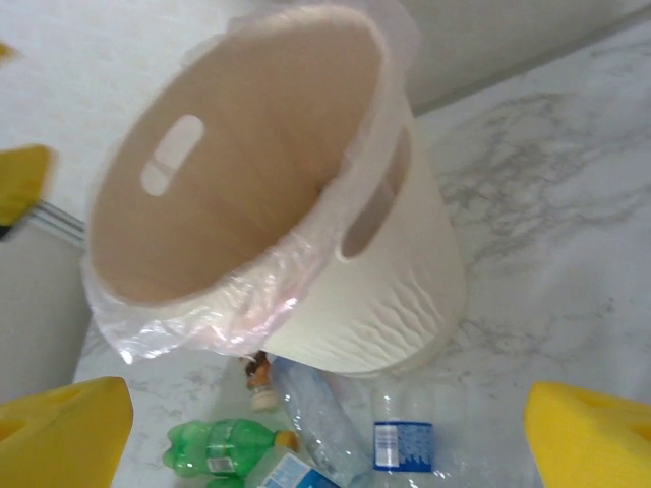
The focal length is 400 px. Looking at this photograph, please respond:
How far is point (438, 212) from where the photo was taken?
325mm

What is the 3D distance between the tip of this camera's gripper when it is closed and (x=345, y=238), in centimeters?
13.7

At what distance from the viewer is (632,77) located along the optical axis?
47.4cm

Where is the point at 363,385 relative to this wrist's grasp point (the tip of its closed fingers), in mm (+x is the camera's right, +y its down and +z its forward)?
(43, 121, 361)

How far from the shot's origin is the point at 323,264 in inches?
8.39

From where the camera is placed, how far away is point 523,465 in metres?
0.35

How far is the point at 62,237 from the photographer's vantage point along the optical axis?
87.0cm

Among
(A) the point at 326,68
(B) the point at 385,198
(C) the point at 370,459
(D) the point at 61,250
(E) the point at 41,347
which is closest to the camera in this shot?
(B) the point at 385,198

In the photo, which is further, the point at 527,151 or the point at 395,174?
the point at 527,151

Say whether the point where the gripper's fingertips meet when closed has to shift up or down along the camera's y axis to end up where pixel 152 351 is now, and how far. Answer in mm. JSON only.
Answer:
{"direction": "down", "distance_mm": 25}

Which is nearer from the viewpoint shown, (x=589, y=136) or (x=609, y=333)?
(x=609, y=333)

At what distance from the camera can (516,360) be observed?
39.3 cm

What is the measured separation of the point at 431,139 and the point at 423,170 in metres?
0.33

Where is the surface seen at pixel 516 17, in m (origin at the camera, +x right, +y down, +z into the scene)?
(0.255, -0.307, 0.530)

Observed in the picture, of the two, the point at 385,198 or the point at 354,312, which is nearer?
the point at 385,198

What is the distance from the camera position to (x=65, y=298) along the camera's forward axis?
0.84 m

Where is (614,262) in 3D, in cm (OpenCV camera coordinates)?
(28.6, 1.5, 39.1)

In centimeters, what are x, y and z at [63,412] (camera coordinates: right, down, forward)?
(-4.8, 3.0, 7.3)

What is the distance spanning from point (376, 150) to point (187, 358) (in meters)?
0.52

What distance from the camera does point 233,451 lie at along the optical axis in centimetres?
43.9

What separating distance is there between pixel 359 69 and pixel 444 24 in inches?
11.35

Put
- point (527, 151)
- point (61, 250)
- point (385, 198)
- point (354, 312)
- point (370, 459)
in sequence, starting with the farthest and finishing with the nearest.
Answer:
point (61, 250)
point (527, 151)
point (370, 459)
point (354, 312)
point (385, 198)

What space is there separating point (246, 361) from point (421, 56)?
49.9 cm

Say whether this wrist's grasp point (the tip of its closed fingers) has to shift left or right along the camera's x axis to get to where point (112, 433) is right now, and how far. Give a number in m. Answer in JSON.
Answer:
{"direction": "left", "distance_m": 0.047}

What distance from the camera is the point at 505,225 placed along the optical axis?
465 millimetres

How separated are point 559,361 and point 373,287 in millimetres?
231

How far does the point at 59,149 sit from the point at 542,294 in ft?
2.58
